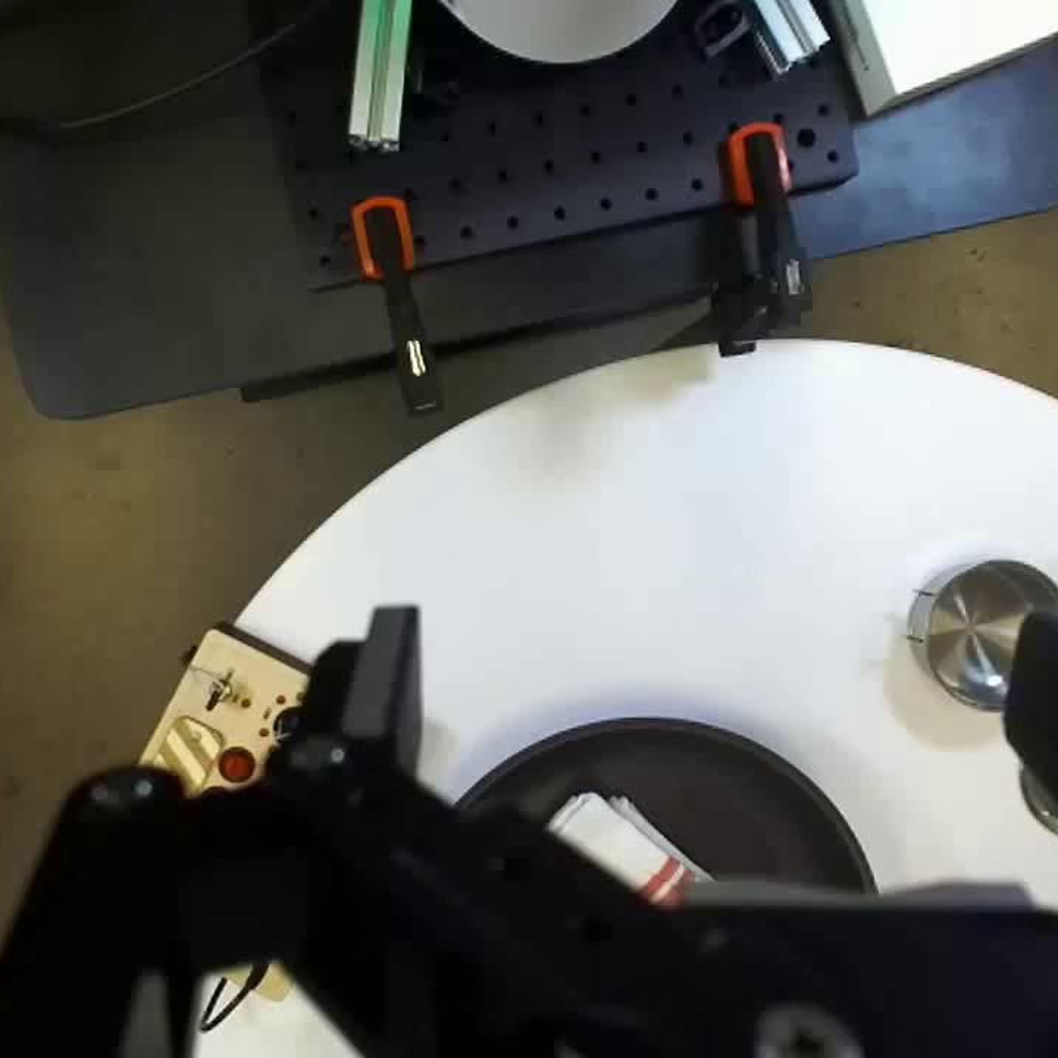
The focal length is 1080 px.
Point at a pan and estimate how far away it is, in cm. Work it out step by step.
Location: (760, 803)
Edges: (524, 748), (857, 841)
Size in the image = √((857 - 524)² + (841 - 748)²) = 346 px
True size ≈ 22.0 cm
Distance from the camera = focal length · true size / size in the image = 1080 · 22.0 / 346 = 68.7 cm
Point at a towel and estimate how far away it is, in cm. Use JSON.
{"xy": [619, 838], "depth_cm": 69.8}
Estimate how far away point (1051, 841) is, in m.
0.75
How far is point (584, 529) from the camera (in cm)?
71.6
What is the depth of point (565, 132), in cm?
62.2
